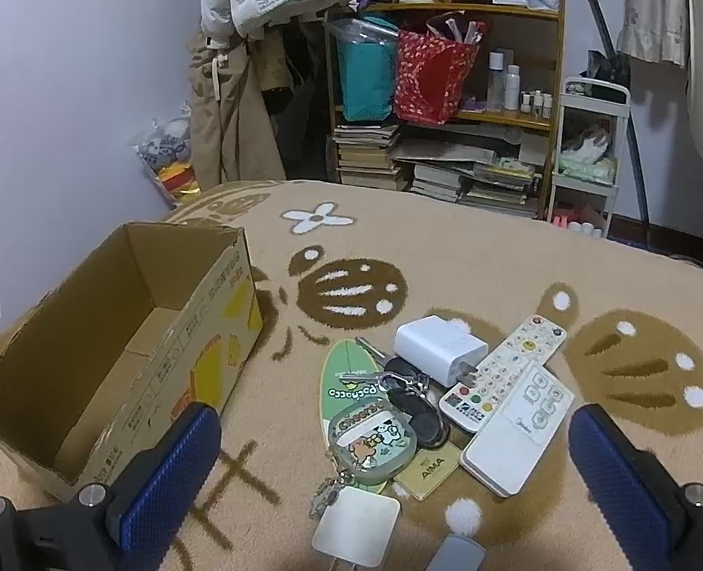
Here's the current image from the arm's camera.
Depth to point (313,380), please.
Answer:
34.5 cm
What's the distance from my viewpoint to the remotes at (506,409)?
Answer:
27.0 cm
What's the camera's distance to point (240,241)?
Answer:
33.2 cm
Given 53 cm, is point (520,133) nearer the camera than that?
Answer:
No
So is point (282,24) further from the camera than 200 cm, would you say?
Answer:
No
